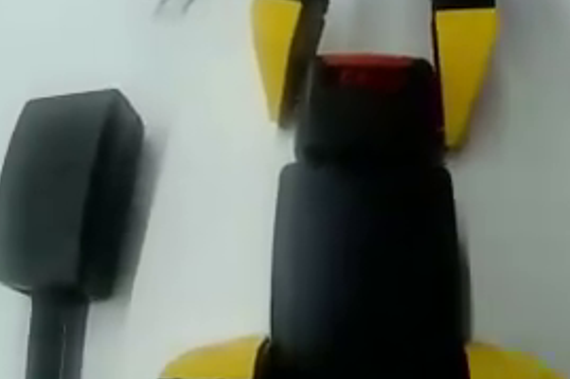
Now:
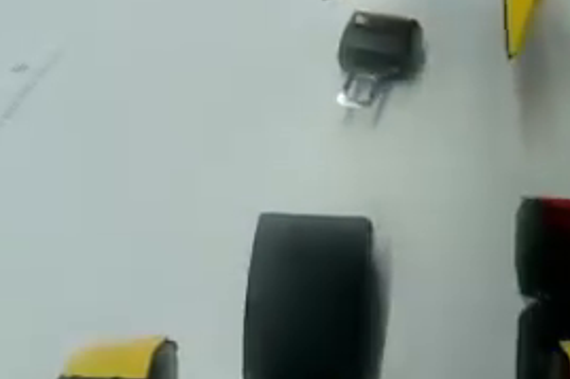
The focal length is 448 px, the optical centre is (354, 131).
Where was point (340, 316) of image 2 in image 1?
[75, 179]
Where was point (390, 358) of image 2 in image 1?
[155, 240]
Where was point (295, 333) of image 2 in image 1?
[34, 201]
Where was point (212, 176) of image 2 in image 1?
[27, 79]
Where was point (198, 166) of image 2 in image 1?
[18, 73]
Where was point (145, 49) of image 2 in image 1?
out of view
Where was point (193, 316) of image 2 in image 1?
out of view
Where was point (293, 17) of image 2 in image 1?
out of view
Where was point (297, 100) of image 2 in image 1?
out of view
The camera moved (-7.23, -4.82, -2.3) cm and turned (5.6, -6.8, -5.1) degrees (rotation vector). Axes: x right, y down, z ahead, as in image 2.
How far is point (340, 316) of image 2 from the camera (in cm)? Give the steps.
Match in image 1: (75, 179)
Lens distortion: too large to triangulate
Depth by eye ≈ 15.7 cm
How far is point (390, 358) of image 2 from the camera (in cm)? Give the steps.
Match in image 1: (155, 240)
Lens distortion: too large to triangulate
Depth by eye ≈ 17.0 cm
